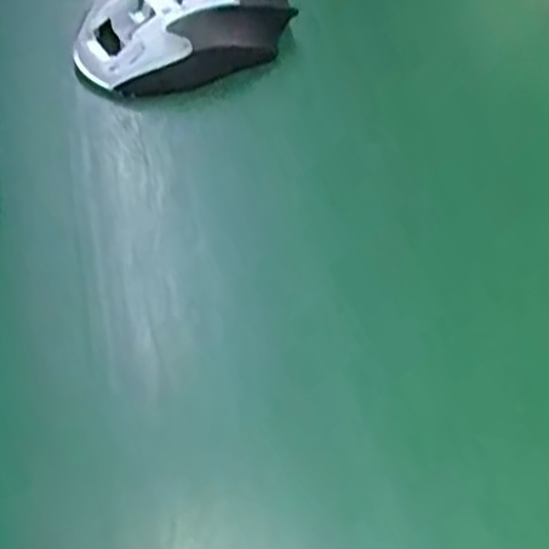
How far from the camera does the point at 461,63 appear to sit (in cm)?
45.7

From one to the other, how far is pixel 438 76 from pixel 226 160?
128mm

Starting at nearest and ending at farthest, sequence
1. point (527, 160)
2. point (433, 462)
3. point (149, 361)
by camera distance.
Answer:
point (433, 462) → point (149, 361) → point (527, 160)

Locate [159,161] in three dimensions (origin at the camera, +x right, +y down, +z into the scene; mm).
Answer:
(-56, -54, 406)

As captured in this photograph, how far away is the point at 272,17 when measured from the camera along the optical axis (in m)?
0.440

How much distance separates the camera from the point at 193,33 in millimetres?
417

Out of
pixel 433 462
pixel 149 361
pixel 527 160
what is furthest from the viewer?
pixel 527 160

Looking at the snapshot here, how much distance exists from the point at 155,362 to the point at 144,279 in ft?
0.128

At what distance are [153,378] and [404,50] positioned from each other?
22.1 cm

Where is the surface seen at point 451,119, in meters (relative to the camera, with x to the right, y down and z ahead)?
(0.091, -0.079, 0.438)

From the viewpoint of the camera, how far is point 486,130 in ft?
1.432

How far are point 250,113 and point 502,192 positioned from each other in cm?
13.1

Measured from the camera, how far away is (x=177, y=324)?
37.6 cm

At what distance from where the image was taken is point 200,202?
1.303ft

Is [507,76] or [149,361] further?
[507,76]

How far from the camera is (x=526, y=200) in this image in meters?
0.415

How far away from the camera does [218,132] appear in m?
0.416

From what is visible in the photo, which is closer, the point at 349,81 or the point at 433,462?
the point at 433,462

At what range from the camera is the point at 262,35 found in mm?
440

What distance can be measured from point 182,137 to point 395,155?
0.351 feet

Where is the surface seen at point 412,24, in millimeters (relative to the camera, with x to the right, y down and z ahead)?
(75, -136, 466)

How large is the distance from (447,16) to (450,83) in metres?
0.048

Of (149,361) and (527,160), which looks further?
(527,160)
